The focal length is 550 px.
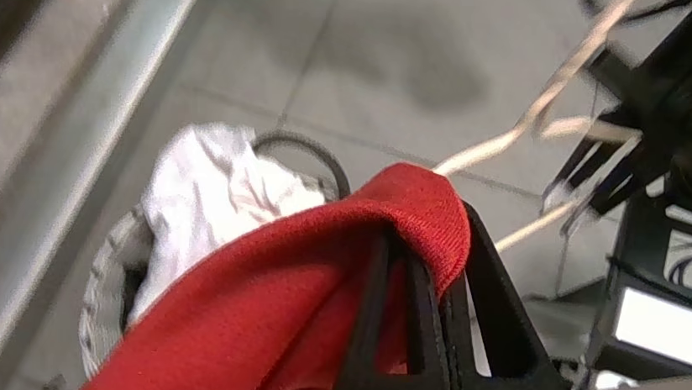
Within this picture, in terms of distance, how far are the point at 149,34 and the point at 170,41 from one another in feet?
0.213

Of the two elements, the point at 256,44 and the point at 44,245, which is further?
the point at 256,44

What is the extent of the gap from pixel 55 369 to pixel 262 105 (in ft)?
2.012

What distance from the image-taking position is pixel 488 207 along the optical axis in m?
1.067

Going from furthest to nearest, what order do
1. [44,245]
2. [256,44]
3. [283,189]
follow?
[256,44], [44,245], [283,189]

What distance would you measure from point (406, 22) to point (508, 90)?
27.7 cm

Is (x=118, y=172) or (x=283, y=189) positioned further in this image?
(x=118, y=172)

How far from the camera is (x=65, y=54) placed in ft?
2.760

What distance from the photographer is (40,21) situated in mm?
860

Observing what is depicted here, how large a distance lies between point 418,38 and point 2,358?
0.991 metres

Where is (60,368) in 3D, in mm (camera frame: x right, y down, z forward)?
(-481, 294, 938)

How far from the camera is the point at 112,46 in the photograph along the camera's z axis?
923mm

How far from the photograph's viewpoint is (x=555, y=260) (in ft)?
3.318

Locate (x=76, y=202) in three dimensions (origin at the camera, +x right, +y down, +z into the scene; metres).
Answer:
(-0.461, 0.014, 0.974)

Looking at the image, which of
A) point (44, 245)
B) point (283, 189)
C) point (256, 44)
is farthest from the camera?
point (256, 44)

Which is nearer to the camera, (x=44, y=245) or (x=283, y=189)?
(x=283, y=189)

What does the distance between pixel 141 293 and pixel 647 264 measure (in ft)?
1.805

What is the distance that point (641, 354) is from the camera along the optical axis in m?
0.495

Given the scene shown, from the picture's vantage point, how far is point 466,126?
1.134m

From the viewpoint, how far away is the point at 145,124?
1113 millimetres

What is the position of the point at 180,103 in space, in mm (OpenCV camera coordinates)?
(-331, -182, 1148)

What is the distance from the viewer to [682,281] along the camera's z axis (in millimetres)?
556

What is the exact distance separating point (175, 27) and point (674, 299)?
99.8 centimetres
